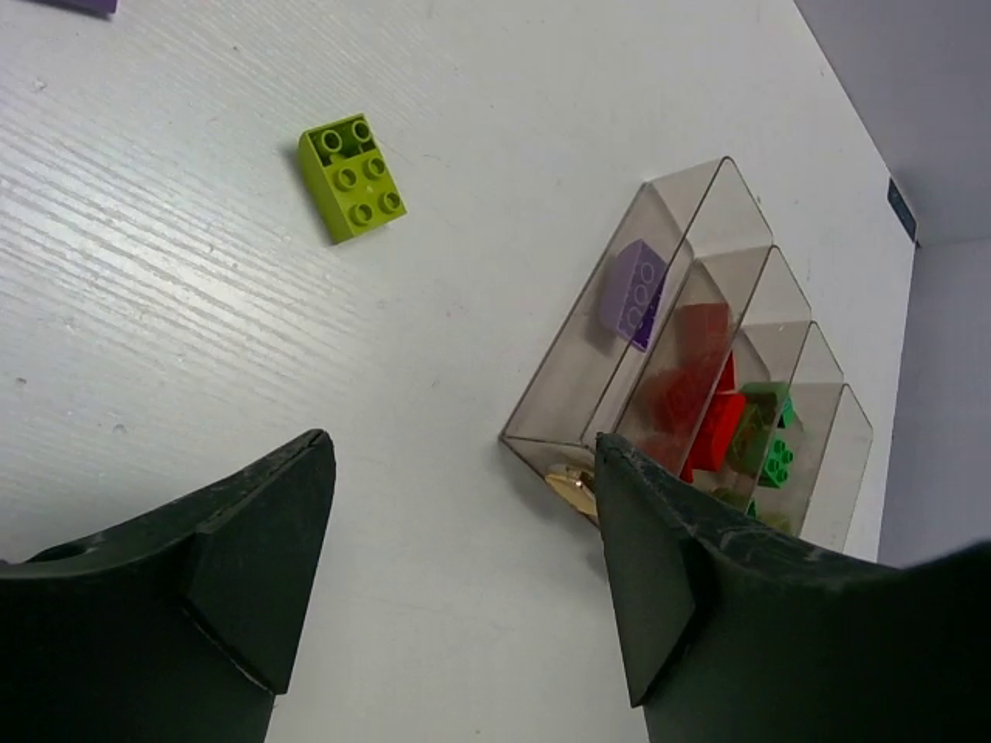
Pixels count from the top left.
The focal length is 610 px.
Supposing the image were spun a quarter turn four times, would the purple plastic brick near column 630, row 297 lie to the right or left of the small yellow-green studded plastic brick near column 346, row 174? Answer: right
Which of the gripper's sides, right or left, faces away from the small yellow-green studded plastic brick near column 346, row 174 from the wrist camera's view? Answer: right
